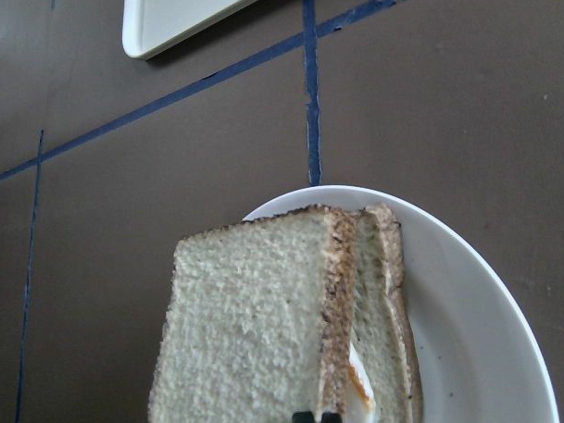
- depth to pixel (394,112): 0.246 meters
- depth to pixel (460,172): 0.218 meters
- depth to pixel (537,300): 0.189 meters
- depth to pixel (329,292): 0.147 meters
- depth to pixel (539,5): 0.205 meters
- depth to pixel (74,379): 0.425 meters
